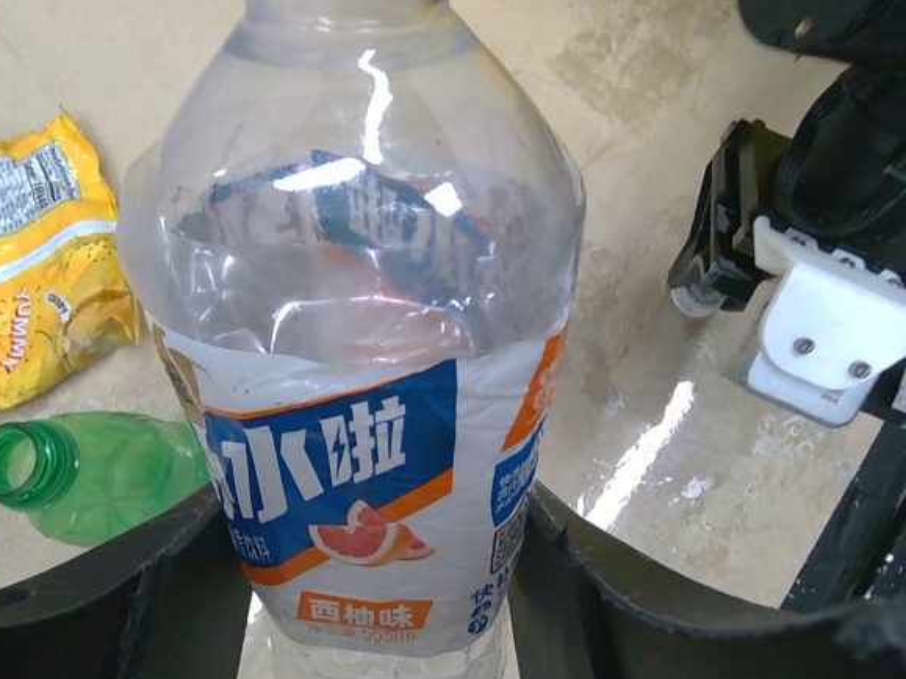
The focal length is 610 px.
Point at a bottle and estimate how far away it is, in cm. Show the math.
Position in the image: (351, 473)
Opposite edges: (154, 335), (551, 394)
Apparent size = √((551 - 154)² + (394 - 335)²) = 401 px
Actual size ≈ 5.7 cm
Depth = focal length × actual size / apparent size = 610 × 5.7 / 401 = 8.7 cm
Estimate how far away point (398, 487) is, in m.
0.088
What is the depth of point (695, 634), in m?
0.044
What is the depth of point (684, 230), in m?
0.385
